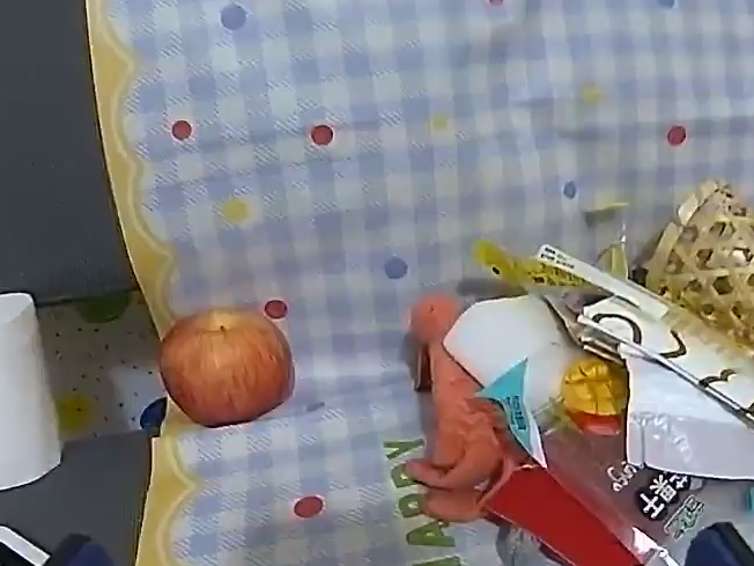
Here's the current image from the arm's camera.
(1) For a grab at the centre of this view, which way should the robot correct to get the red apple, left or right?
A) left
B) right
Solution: A)
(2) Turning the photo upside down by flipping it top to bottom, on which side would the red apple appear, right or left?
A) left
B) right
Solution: A)
